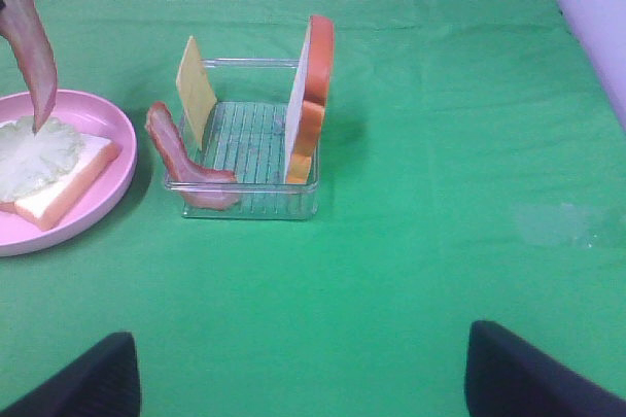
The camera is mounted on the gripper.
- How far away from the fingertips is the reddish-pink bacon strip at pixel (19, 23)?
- Approximately 37.5 centimetres.
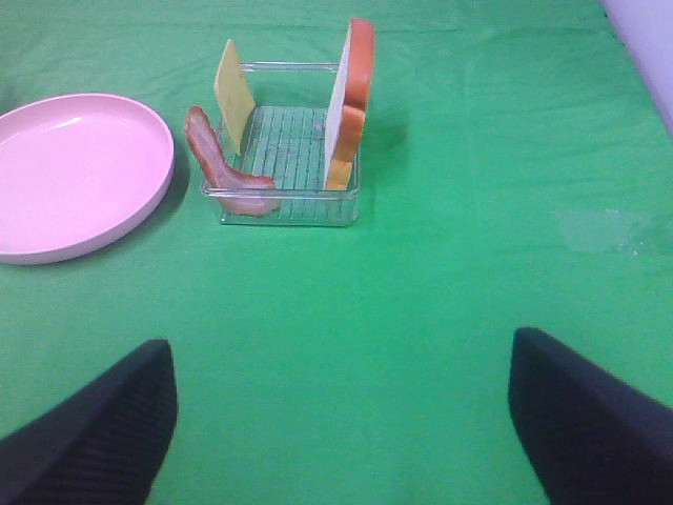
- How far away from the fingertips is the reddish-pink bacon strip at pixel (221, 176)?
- Approximately 35.0 centimetres.
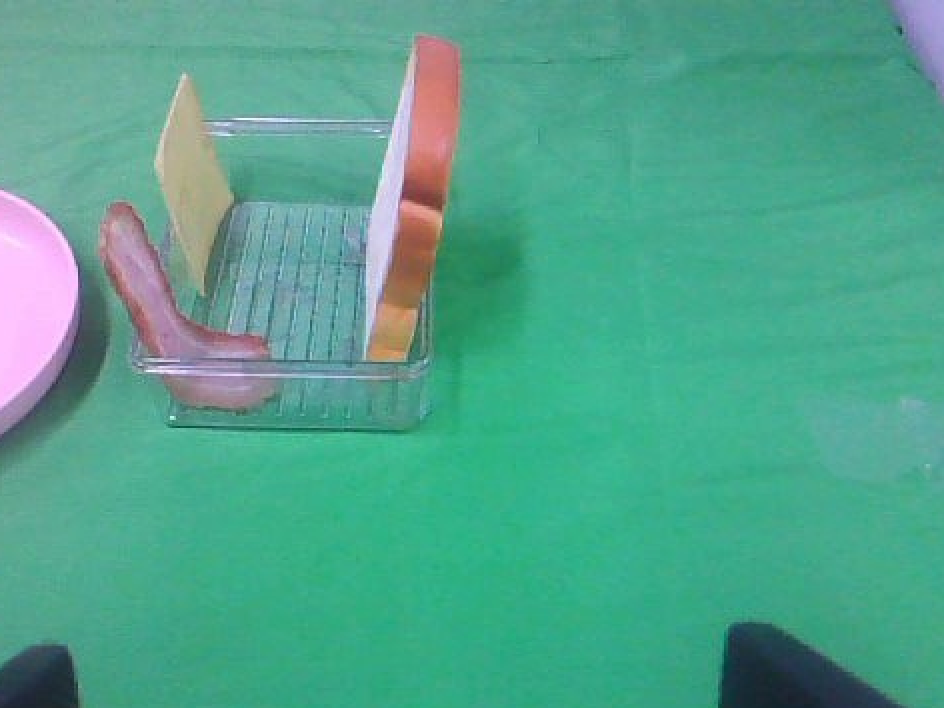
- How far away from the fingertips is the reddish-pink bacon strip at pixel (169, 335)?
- Approximately 35.0 centimetres.
